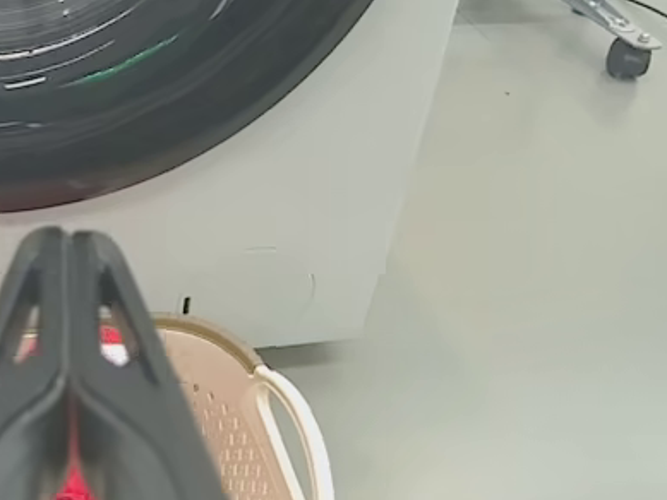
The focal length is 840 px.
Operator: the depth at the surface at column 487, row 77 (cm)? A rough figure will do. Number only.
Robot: 118
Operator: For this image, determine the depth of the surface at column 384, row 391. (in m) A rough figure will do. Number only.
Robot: 0.72
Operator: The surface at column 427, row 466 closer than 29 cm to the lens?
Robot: No
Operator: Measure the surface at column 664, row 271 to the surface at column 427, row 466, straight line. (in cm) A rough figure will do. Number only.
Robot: 36
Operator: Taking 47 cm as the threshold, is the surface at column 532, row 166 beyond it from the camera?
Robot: Yes
